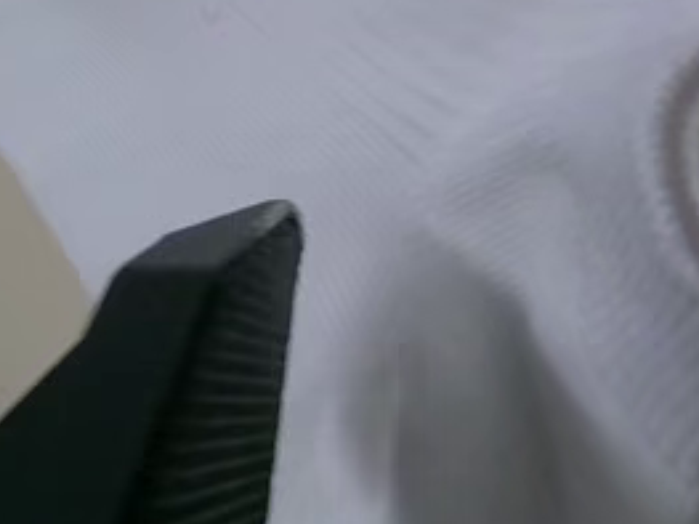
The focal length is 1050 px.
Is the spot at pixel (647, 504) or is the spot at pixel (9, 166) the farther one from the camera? The spot at pixel (9, 166).
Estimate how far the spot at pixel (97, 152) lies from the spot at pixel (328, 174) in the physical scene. 5.1 cm.
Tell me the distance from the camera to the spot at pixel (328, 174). 13.9 cm.
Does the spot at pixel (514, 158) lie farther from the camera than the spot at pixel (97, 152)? No.
